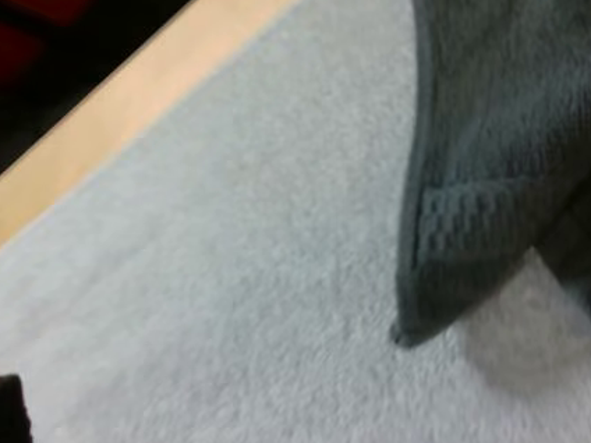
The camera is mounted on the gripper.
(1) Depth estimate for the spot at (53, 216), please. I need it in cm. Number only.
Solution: 46
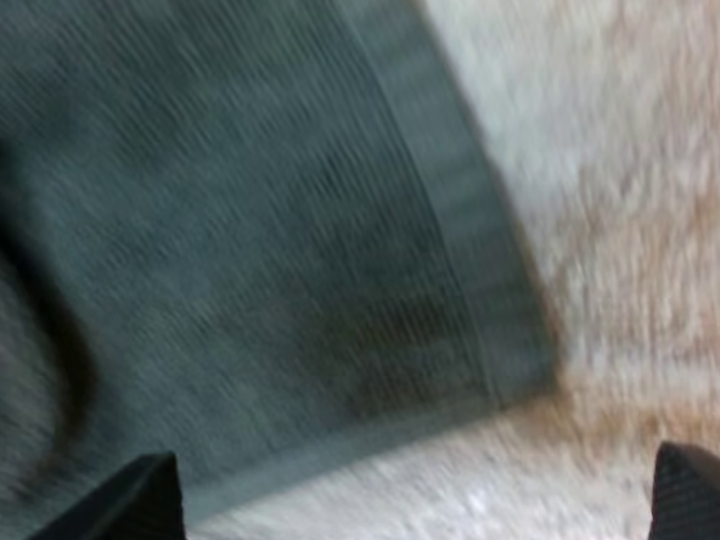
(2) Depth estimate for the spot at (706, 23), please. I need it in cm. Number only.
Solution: 14
